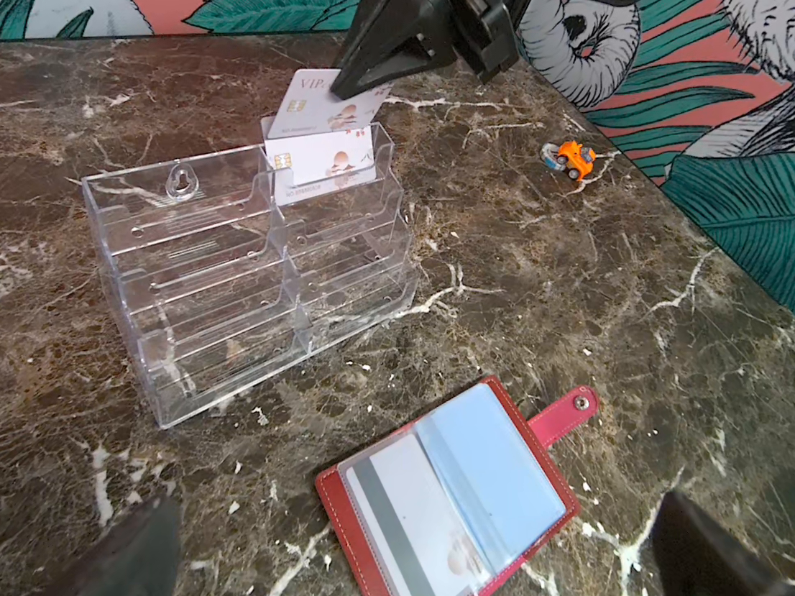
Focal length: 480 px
how much left or right till im lined up with the credit card at pixel (310, 106)
Answer:
I'd say 6.5 cm to the left.
Based on the wrist camera, what up or down move of the end effector aligns it with the credit card at pixel (310, 106)?
Answer:
A correction of 2.3 cm up.
how much further does the gripper need to advance to be level with the credit card at pixel (310, 106)
Answer:
24.7 cm in the pointing direction.
